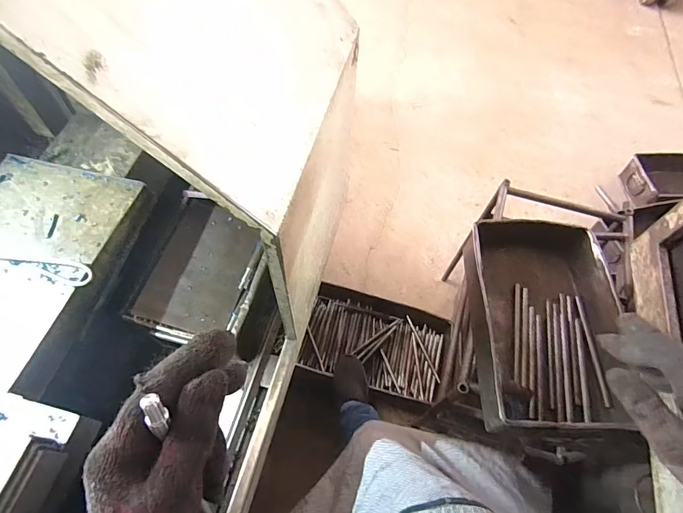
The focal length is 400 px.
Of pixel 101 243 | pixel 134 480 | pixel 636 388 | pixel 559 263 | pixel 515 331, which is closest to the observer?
pixel 134 480

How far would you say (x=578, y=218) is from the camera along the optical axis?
1936 mm

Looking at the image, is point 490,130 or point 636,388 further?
point 490,130

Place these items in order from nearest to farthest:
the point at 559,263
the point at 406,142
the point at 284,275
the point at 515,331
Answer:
the point at 284,275, the point at 515,331, the point at 559,263, the point at 406,142

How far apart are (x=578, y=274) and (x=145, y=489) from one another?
41.73 inches

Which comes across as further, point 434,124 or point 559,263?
point 434,124

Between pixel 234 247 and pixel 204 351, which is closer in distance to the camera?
pixel 204 351

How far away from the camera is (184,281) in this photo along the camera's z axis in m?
0.778

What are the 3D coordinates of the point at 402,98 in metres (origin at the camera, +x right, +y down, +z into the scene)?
(0.379, -0.982, 2.504)

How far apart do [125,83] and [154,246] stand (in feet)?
1.721

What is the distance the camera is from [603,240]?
1.173 m

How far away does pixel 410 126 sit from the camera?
2.371m

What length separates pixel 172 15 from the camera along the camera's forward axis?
39.4cm

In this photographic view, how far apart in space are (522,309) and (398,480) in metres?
0.516

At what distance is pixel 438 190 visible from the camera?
208.5 centimetres

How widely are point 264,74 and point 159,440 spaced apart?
39.5 centimetres

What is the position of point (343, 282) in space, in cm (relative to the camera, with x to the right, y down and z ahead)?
(0.9, 10.7, 164.5)

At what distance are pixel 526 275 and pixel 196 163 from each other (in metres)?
0.901

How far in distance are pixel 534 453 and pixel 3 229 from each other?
1325 millimetres

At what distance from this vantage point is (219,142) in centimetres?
40.0

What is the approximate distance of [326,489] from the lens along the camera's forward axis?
92.2cm

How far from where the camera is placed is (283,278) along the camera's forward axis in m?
0.509

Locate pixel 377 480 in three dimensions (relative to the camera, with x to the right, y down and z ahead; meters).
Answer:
(0.061, 0.378, 0.681)
